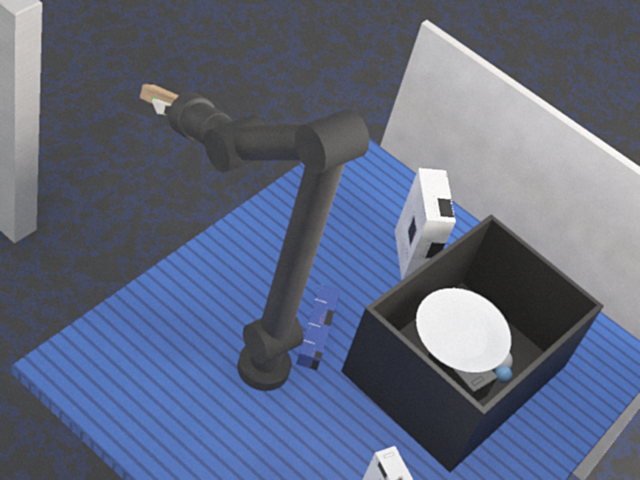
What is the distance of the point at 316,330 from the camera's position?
2.365 m

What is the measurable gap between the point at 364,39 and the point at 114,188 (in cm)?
123.2

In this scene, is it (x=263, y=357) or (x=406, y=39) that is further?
(x=406, y=39)

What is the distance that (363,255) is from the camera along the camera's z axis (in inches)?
101.44

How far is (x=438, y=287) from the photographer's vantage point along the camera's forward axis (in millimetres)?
2459

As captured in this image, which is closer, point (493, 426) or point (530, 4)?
point (493, 426)

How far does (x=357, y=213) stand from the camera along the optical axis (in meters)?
2.655

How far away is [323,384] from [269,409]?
130mm

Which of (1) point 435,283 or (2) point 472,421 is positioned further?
(1) point 435,283

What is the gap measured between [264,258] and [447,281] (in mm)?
398

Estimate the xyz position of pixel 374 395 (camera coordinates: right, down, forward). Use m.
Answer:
(0.109, 0.311, 2.317)

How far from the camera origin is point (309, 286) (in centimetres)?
248.9

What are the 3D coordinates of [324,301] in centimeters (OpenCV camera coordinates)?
(0.9, 12.8, 241.8)

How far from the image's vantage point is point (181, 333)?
2.344 metres

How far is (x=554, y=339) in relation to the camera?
2456 millimetres

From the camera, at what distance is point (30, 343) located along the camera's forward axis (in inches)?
125.88

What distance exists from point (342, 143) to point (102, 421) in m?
0.765

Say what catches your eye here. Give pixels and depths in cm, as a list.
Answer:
- box (318, 327): 237.1 cm
